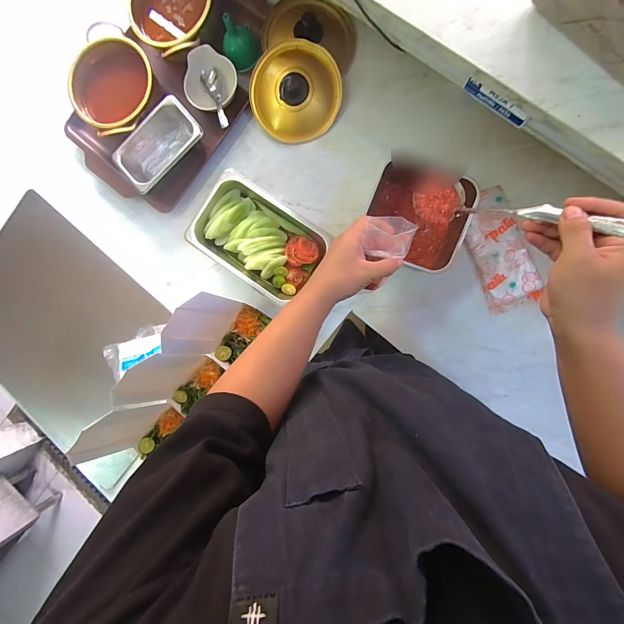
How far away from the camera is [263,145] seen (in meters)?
0.622

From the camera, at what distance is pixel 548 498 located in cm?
20.6

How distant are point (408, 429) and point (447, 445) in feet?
0.109

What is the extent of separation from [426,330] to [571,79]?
0.404 meters

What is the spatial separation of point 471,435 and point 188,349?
18.02 inches

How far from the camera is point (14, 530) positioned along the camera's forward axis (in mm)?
1261

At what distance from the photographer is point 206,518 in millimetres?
249

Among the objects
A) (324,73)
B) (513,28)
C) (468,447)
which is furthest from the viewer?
(324,73)

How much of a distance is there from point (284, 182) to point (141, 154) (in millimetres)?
294

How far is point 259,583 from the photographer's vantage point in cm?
16.9

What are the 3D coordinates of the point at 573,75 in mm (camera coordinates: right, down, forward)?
(308, -281, 366)

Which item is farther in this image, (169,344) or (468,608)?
(169,344)

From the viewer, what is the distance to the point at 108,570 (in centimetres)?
19.9

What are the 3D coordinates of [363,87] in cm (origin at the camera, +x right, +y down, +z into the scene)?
(9.7, -43.3, 58.5)

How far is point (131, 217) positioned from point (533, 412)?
0.888 metres

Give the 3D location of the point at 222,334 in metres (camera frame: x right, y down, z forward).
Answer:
(-0.175, 0.042, 0.608)

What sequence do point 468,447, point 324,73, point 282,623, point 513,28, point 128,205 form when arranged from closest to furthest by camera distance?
point 282,623
point 468,447
point 513,28
point 324,73
point 128,205

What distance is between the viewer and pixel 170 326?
0.469 m

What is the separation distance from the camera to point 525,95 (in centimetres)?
37.1

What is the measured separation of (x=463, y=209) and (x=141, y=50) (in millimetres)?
649

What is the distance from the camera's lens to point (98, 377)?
72.6 centimetres

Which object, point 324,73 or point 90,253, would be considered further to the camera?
point 90,253
